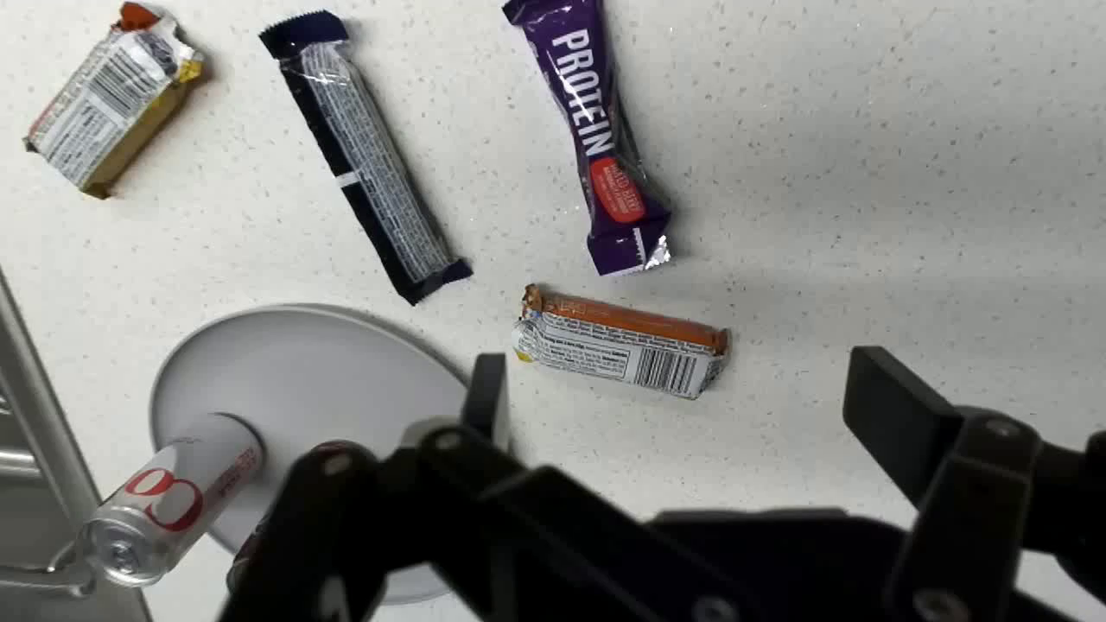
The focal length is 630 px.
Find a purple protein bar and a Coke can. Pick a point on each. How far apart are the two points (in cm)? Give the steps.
Purple protein bar: pixel (605, 141), depth ≈ 30.0 cm
Coke can: pixel (140, 532), depth ≈ 36.1 cm
Difference across the image ≈ 33.4 cm
Depth difference = 36.1 - 30.0 = 6.1 cm
Distance = sqrt(difference across the image^2 + depth difference^2) = sqrt(33.4^2 + 6.1^2) = 34.0 cm
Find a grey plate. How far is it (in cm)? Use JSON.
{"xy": [289, 365], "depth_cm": 42.4}
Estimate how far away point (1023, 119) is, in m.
0.303
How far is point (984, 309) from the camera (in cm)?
34.7
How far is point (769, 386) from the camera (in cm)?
38.7
